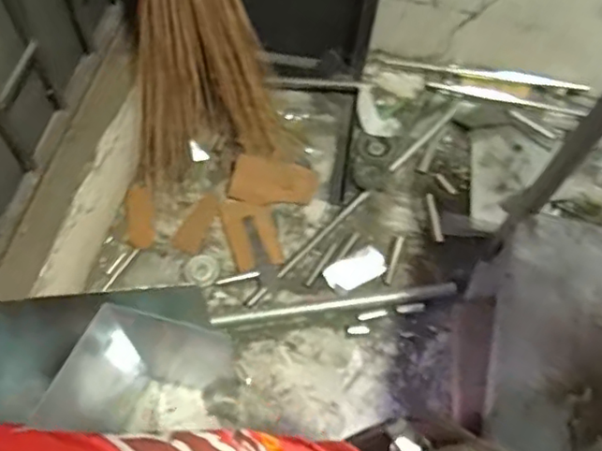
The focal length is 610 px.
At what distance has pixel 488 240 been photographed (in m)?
1.108

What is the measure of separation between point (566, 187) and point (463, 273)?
0.279 meters

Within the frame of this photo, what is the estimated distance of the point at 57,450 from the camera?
0.273m

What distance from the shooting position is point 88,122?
38.86 inches

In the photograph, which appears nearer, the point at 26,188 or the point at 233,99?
the point at 26,188

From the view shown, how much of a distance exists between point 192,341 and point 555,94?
87.4cm

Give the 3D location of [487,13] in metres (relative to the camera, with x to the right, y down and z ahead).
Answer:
(0.346, -0.394, 1.155)

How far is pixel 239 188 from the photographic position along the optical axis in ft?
3.649

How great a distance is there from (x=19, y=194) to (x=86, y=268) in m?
0.186

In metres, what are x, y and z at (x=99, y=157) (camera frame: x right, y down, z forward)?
(-0.329, -0.111, 0.982)

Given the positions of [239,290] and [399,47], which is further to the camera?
[399,47]

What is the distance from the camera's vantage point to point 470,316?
1.030 metres

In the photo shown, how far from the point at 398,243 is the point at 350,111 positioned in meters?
0.293

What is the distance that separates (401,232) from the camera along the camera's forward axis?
1.124 meters

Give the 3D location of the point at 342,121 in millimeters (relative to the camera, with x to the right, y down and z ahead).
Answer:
(81, -207, 1214)

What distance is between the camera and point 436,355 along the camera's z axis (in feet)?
3.366

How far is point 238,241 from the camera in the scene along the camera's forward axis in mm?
1093

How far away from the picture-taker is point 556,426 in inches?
33.73

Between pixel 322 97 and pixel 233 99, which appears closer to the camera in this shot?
pixel 233 99

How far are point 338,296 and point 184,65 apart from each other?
1.531ft

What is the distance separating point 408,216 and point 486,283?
7.09 inches

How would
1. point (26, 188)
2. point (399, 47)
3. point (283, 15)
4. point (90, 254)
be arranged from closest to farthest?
point (26, 188)
point (90, 254)
point (283, 15)
point (399, 47)

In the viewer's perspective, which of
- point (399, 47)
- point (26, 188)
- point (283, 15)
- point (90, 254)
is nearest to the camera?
point (26, 188)
